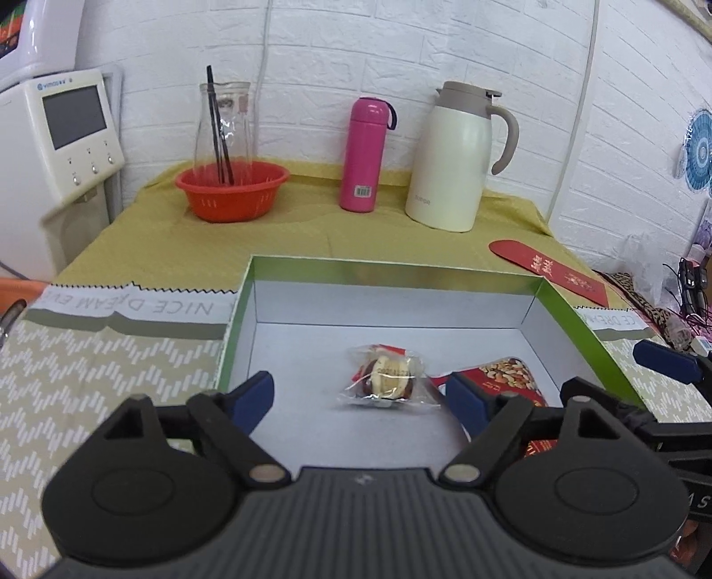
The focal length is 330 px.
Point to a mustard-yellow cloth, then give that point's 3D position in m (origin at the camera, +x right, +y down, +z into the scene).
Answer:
(289, 213), at (-0.124, -0.133, 0.515)

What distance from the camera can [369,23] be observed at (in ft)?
1.434

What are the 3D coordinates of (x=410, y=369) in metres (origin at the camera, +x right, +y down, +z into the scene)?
(0.031, 0.052, 0.230)

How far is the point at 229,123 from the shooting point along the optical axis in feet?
1.328

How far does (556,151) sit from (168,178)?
821mm

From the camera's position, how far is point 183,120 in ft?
1.589

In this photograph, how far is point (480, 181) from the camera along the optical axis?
0.528 m

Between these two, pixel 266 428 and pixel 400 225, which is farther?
pixel 400 225

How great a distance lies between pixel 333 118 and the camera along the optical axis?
0.537 meters

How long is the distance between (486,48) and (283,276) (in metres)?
0.587

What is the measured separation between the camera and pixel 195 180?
0.449 m

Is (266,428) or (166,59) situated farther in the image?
(166,59)

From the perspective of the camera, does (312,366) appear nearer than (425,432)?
No

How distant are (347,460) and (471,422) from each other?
0.349 feet

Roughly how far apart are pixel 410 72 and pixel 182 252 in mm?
488

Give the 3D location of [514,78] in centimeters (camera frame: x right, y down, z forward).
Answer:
(29.7, -43.8, 51.5)

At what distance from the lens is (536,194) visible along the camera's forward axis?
671 millimetres

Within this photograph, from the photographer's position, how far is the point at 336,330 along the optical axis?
294 millimetres
